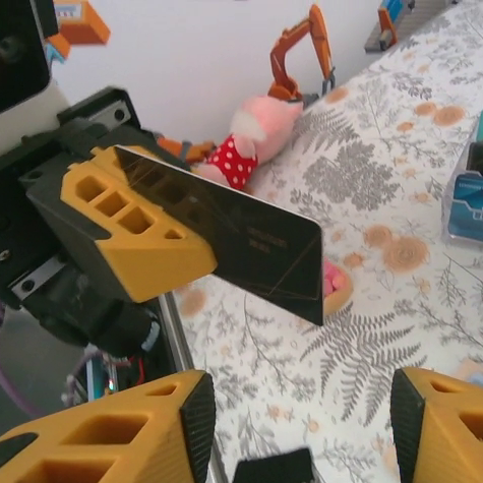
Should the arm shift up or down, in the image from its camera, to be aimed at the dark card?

up

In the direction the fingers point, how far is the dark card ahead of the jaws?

5.5 centimetres

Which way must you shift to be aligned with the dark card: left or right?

left

